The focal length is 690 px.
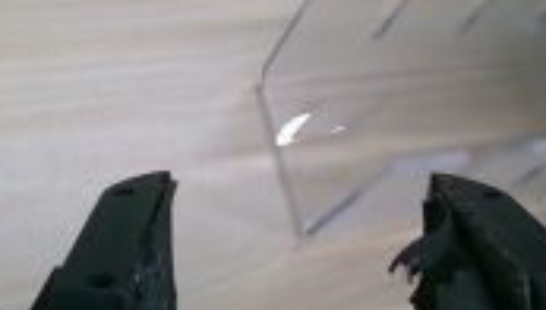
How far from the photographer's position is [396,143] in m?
0.28

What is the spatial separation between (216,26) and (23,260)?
0.392ft

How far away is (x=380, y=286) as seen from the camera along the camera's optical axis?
254mm

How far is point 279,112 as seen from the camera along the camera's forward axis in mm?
270

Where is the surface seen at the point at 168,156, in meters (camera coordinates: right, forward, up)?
(-0.038, 0.247, -0.001)

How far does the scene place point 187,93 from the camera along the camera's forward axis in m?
0.26

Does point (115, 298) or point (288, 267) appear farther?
point (288, 267)

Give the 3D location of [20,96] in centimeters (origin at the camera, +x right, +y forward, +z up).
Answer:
(-8.9, 23.8, 2.0)

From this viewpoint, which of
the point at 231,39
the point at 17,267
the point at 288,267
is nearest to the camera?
the point at 17,267

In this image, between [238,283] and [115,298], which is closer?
[115,298]

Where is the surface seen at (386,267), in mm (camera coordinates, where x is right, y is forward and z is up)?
(42, 258, -42)

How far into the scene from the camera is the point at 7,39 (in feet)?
0.80

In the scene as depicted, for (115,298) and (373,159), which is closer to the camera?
(115,298)

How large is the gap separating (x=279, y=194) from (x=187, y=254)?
0.04m

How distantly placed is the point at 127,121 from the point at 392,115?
11.0cm

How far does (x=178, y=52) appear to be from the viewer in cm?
26.7

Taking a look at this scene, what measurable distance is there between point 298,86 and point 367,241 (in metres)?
0.07

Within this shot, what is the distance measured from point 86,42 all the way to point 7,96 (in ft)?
0.12

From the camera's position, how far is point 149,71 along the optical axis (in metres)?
0.26

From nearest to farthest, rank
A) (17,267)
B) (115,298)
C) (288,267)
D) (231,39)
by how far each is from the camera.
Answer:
(115,298), (17,267), (288,267), (231,39)

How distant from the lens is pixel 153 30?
10.51 inches

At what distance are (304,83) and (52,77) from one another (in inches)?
3.87

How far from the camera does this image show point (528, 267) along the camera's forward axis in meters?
0.08
